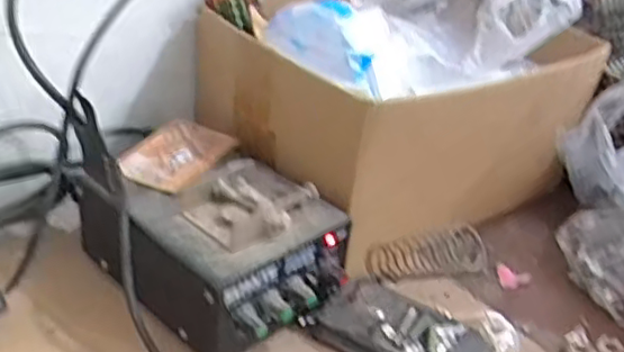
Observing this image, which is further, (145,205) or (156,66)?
(156,66)

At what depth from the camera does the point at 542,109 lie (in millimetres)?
573

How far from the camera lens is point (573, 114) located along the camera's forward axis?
0.615 metres

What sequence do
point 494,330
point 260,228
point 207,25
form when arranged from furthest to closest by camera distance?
point 207,25
point 494,330
point 260,228

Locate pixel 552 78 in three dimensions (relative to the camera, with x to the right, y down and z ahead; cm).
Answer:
(18.6, -7.6, 55.4)

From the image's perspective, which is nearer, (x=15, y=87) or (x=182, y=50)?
(x=15, y=87)

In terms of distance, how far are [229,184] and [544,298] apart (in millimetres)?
256

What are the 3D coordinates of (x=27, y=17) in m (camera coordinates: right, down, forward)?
(-0.193, -0.107, 0.503)

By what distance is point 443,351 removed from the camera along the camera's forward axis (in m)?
0.465

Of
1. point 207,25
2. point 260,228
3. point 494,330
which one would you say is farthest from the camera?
point 207,25

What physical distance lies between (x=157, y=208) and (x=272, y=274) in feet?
0.282

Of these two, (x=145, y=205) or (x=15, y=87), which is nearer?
(x=145, y=205)

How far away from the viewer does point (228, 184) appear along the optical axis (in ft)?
1.539

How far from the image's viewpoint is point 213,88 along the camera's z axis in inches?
23.13

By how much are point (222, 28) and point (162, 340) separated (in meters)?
0.230

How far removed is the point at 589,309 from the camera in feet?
1.746

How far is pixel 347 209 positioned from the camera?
0.489 meters

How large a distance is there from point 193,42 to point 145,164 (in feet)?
0.437

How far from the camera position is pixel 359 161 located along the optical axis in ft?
1.545

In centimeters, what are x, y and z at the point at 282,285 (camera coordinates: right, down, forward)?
(-1.8, 6.8, 45.2)

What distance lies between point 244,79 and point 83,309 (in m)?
0.196

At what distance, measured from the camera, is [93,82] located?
555mm

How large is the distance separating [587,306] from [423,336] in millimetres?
150
